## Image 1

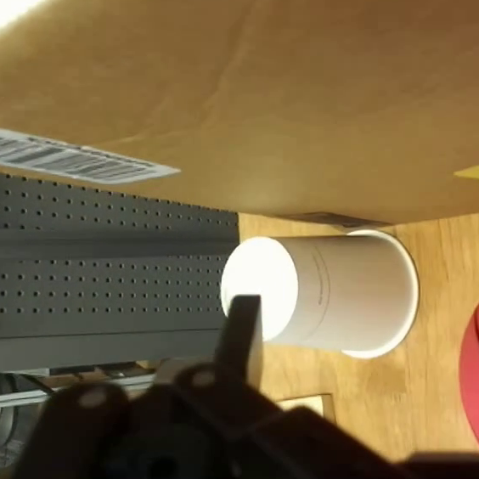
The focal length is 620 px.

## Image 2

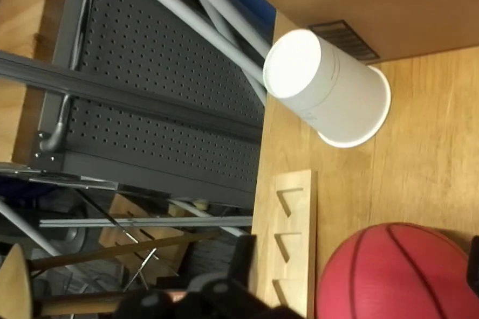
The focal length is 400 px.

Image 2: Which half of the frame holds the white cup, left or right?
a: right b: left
a: right
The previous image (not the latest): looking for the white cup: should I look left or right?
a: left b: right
b: right
